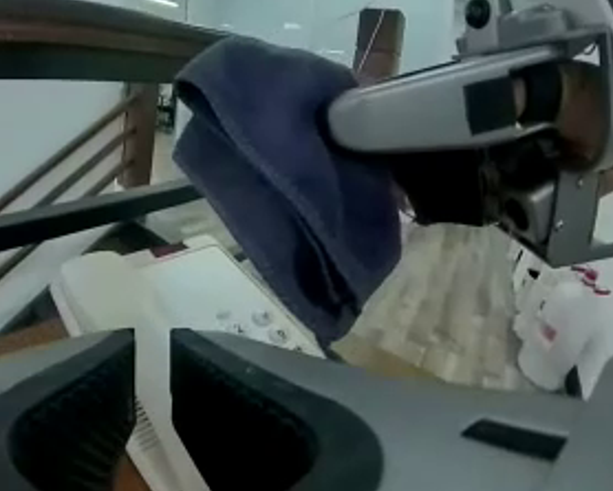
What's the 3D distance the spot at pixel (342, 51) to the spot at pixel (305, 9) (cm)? 68 centimeters
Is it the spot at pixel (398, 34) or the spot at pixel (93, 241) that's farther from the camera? the spot at pixel (93, 241)
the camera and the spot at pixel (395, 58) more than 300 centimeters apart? no
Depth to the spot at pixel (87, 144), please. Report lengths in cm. 165 centimeters
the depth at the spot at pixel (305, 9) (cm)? 336 centimeters
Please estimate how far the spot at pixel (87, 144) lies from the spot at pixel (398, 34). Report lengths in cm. 178 centimeters
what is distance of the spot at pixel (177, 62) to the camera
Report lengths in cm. 32 centimeters
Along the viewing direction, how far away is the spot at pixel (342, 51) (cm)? 342 centimeters
